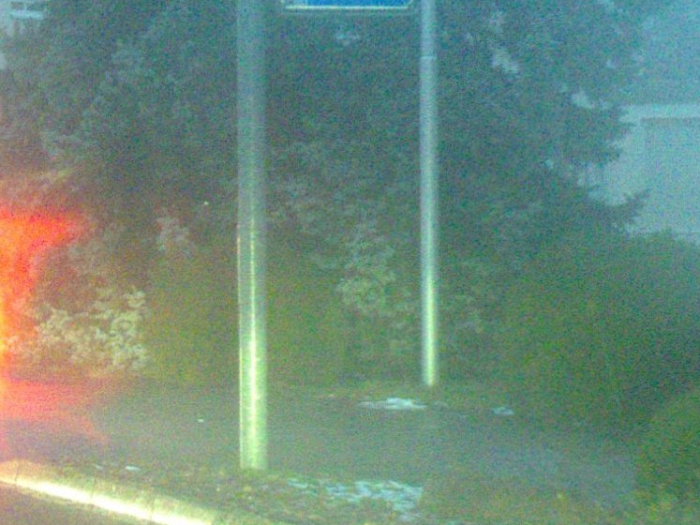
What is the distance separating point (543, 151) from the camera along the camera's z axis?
28.7 meters

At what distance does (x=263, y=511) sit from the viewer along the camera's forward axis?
620 inches

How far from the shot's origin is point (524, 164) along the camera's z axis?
29.9 meters

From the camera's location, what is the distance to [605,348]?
2151 cm

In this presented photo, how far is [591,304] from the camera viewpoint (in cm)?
2186

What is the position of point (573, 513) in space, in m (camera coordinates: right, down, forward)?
(1.08, 1.21, 15.70)

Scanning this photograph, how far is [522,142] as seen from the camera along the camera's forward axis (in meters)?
29.2

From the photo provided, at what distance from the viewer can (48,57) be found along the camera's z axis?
99.2ft

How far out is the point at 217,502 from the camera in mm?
16340

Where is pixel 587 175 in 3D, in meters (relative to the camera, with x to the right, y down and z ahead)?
(2.29, -0.84, 31.42)

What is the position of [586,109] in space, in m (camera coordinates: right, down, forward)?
(2.04, -1.32, 28.05)

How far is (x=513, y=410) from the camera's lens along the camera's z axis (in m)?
23.1
